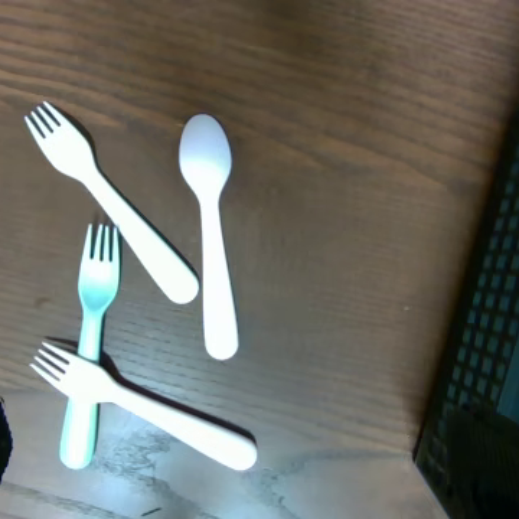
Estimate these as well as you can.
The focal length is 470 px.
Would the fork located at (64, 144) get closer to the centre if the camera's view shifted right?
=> No.
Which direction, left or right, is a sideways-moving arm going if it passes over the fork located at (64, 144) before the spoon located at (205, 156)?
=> Right.
